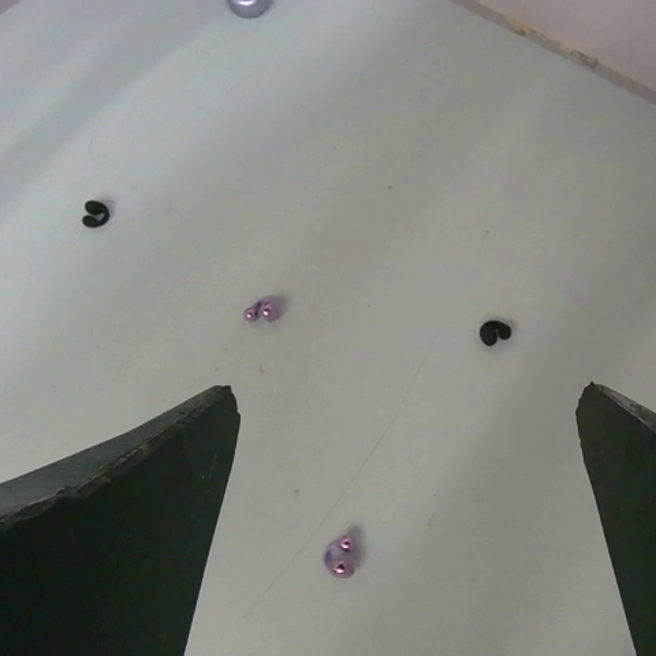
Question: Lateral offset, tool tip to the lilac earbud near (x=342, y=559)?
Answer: For the lilac earbud near (x=342, y=559): 1.9 in left.

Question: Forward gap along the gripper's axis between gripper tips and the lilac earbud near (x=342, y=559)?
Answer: Approx. 2.4 in.

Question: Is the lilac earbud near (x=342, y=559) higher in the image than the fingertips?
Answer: No.

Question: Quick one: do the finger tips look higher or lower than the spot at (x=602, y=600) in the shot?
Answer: The finger tips are higher in the shot.

